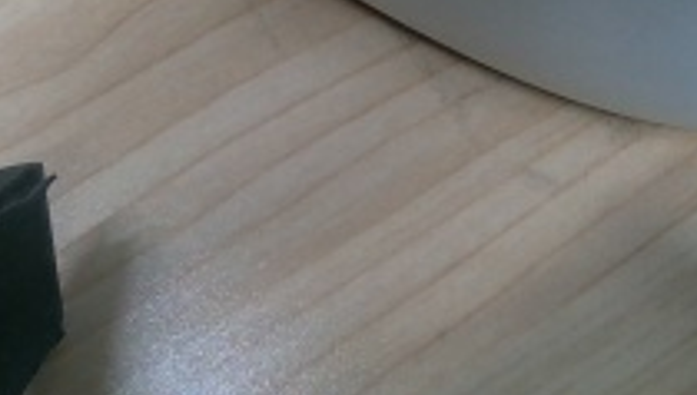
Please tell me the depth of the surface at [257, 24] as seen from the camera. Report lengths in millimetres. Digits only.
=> 118
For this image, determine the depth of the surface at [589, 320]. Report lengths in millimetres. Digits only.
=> 102
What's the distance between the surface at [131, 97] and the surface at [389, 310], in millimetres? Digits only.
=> 52
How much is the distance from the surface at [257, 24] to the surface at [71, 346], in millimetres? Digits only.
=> 57
